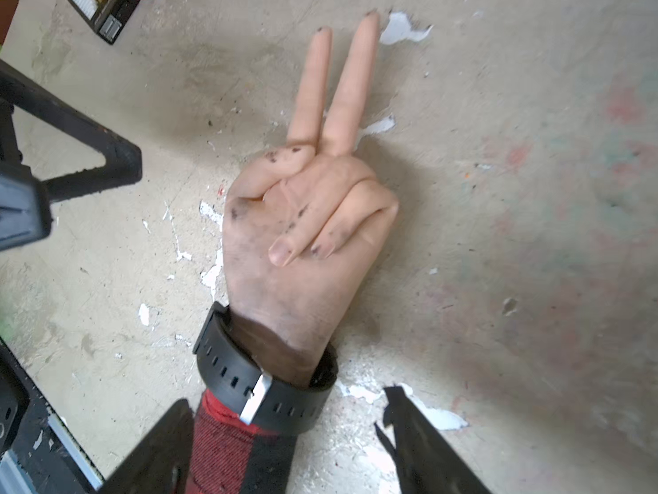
Query: How far away from the viewer does the surface at (352, 173) sit? (Unit: inches) A rough figure will do. Format: JSON
Result: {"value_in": 6}
Query: How far away from the viewer does the surface at (61, 403) sit? (Unit: inches) A rough figure will do. Format: JSON
Result: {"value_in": 10}
Query: Which one's further back, the surface at (177, 292) or the surface at (522, 62)? Format: JSON
Result: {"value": "surface at (177, 292)"}
Query: Depth estimate for the surface at (235, 382), please. (Unit: inches) A rough figure will do. Format: JSON
Result: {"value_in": 5}
Query: How far apart, point to point, are the surface at (235, 382) and the surface at (513, 427)? (Unit: inches) A rough figure will do. Format: JSON
Result: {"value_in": 5}
Query: Could you check if the surface at (513, 427) is closer to the camera than 11 inches? Format: JSON
Result: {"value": true}
Query: Estimate the distance between the camera and the surface at (245, 240). (Unit: inches) A rough figure will do. Format: JSON
Result: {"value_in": 6}
